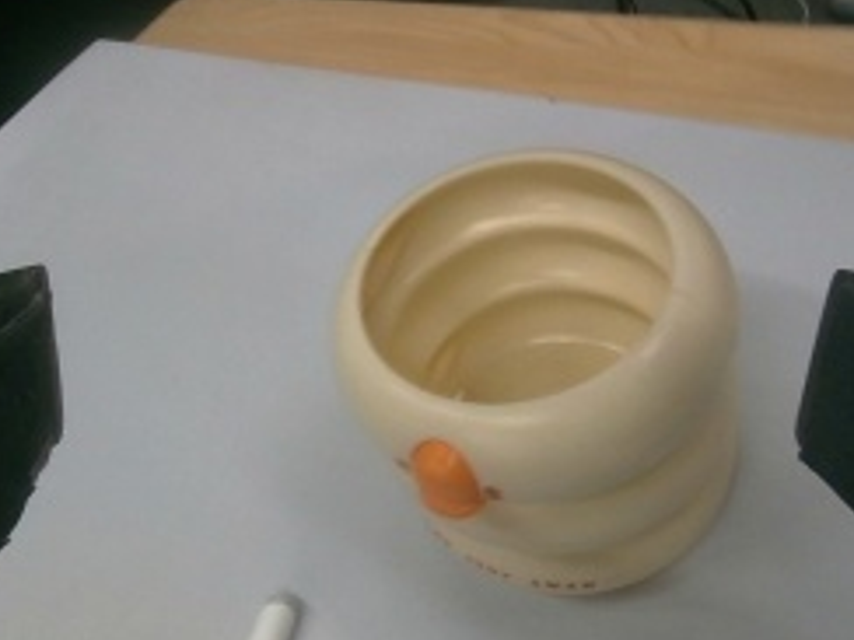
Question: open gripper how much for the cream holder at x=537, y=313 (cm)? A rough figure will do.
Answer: 9

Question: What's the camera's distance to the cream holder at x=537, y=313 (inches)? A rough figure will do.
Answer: 9

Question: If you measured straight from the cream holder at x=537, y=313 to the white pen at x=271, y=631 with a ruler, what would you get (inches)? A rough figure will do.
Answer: 5

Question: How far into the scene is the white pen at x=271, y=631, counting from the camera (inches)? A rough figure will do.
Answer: 10

